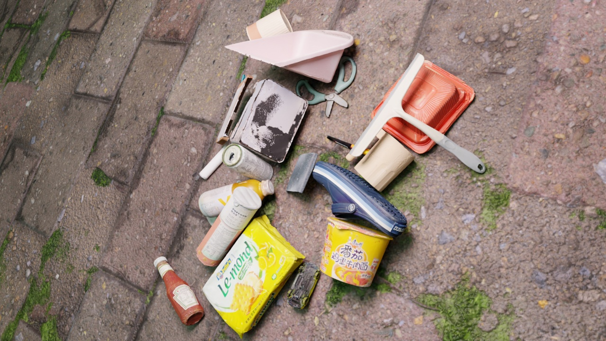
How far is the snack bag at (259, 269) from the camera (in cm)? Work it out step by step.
Edges: (281, 235), (220, 317)
Actual span across the line of sight ~ 23.6 cm
Span in the image = sqrt((281 - 220)**2 + (317 - 235)**2) = 102 px
Focal length ~ 430 px
Depth = focal length * actual span / span in the image = 430 * 23.6 / 102 = 99.5 cm
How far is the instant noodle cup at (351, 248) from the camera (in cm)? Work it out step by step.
Edges: (327, 218), (391, 239)
Actual span across the line of sight ~ 13.8 cm
Span in the image = sqrt((391 - 327)**2 + (239 - 218)**2) = 67 px
Depth = focal length * actual span / span in the image = 430 * 13.8 / 67 = 88.6 cm
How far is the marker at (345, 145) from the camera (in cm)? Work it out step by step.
Edges: (327, 138), (368, 152)
Actual span across the line of sight ~ 10.2 cm
Span in the image = sqrt((368 - 327)**2 + (152 - 138)**2) = 43 px
Depth = focal length * actual span / span in the image = 430 * 10.2 / 43 = 102.0 cm
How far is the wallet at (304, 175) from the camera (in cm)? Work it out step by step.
Edges: (310, 152), (294, 192)
Actual span across the line of sight ~ 10.0 cm
Span in the image = sqrt((310 - 294)**2 + (192 - 152)**2) = 43 px
Depth = focal length * actual span / span in the image = 430 * 10.0 / 43 = 100.0 cm
